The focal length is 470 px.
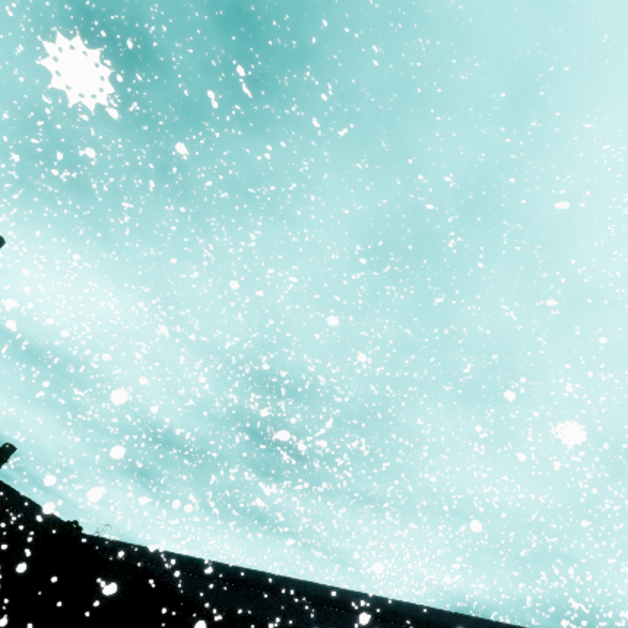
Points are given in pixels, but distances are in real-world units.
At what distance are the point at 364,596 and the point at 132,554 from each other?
19.7 metres

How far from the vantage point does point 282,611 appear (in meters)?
28.4

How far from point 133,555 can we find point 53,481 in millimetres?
34096

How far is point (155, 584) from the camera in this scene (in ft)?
88.2

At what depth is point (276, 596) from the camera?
2923cm

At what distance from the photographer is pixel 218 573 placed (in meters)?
32.6

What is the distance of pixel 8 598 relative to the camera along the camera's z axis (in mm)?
24639

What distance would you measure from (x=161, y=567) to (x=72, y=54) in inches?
1575

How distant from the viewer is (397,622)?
2460 centimetres

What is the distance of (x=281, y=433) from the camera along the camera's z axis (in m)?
6.96

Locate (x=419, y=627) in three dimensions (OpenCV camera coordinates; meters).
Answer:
(5.53, 15.58, 23.91)

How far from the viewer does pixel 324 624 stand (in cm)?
2677

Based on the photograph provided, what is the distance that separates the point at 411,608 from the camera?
81.2 feet

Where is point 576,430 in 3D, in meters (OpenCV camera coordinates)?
(1.12, 0.49, 1.89)

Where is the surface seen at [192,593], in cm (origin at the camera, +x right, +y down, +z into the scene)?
(-746, 1797, 3278)
